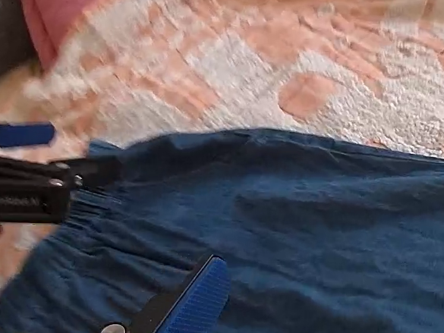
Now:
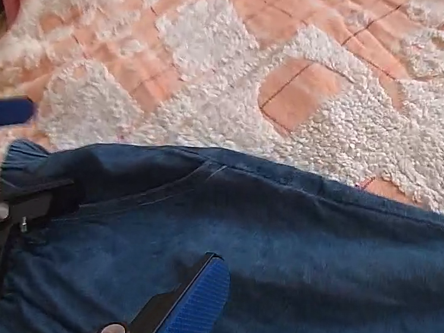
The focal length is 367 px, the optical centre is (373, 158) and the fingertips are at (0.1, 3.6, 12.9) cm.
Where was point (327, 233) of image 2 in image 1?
[339, 174]
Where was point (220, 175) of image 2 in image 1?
[264, 143]
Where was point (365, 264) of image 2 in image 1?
[368, 186]
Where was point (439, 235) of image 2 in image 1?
[417, 167]
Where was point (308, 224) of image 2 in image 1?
[326, 170]
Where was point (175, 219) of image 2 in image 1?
[233, 176]
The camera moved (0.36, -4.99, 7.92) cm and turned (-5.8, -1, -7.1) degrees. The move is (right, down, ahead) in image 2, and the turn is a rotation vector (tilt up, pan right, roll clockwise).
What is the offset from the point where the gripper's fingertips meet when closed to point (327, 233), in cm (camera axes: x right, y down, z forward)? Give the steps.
In image 1: (339, 174)
Lens distortion: small
Without the rotation = (339, 174) rotated by (5.8, 1, 7.1) degrees = (346, 133)
Disparity in y = 133 - 233 = -100 px
Pixels from centre = 133 - 158 = -25 px
Depth = (focal length * move down - pixels from centre * move ahead) / disparity = (367 * (-4.99) - (-25) * 7.92) / (-100) = (-1831.33 - (-198)) / (-100) = -1633.33 / (-100) = 16.3 cm
Right of the camera = (x - centre x) * depth / focal length = (327 - 373) * 16.3 / 367 = -2.0 cm
Down from the camera = (y - centre y) * depth / focal length = (233 - 158) * 16.3 / 367 = 3.3 cm
Offset = (right, down, depth) - fingertips = (-2.0, 3.3, 16.3) - (0.1, 3.6, 12.9) = (-2.1, -0.3, 3.4) cm
Between the fingers? no
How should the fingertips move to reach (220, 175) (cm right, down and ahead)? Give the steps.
In image 1: (264, 143)
Lens distortion: large, but it mostly cancels out here
Without the rotation = (264, 143) rotated by (5.8, 1, 7.1) degrees = (275, 93)
Disparity in y = 93 - 175 = -82 px
Pixels from centre = 93 - 158 = -65 px
Depth = (focal length * move down - pixels from centre * move ahead) / disparity = (367 * (-4.99) - (-65) * 7.92) / (-82) = (-1831.33 - (-514.8)) / (-82) = -1316.53 / (-82) = 16.1 cm
Right of the camera ≈ -7.1 cm
Down from the camera ≈ 0.8 cm
Offset = (right, down, depth) - fingertips = (-7.1, 0.8, 16.1) - (0.1, 3.6, 12.9) = (-7.2, -2.8, 3.2) cm
Between the fingers? no
